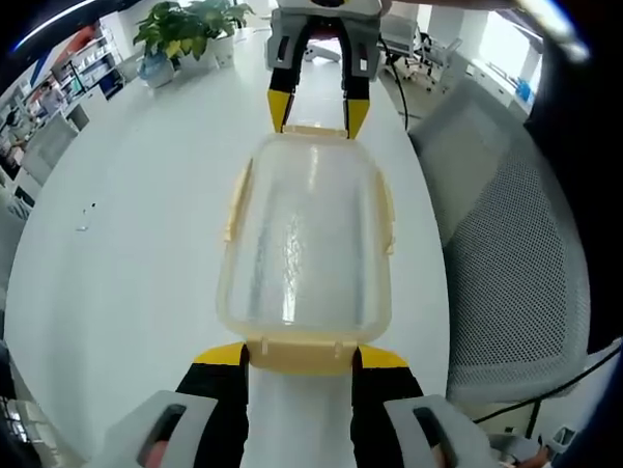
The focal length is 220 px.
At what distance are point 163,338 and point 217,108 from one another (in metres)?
0.439

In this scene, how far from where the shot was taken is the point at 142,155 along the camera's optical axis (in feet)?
1.062

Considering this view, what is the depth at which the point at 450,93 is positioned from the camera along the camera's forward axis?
0.858 feet

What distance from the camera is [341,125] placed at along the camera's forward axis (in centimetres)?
35.4

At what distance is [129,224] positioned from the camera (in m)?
0.249

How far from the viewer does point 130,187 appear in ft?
0.933

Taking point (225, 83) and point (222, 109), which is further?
point (225, 83)

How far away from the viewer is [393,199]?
0.918 ft

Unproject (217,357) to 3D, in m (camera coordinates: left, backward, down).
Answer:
(0.044, -0.084, 0.057)

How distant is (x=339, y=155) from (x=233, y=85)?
17.29 inches

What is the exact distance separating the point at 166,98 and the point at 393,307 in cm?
74.3

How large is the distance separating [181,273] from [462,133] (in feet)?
1.485

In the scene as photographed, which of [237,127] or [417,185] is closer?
[417,185]

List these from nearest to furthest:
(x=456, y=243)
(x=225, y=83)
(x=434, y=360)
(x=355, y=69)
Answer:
1. (x=355, y=69)
2. (x=434, y=360)
3. (x=456, y=243)
4. (x=225, y=83)

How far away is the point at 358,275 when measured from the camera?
0.186 m

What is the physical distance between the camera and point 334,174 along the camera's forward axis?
0.724 feet

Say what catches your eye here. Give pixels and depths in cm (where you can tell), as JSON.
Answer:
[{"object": "white table", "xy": [119, 257], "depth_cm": 22.4}, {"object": "grey mesh chair", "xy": [513, 247]}]

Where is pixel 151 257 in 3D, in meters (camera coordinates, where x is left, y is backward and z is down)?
(0.205, -0.227, 0.028)
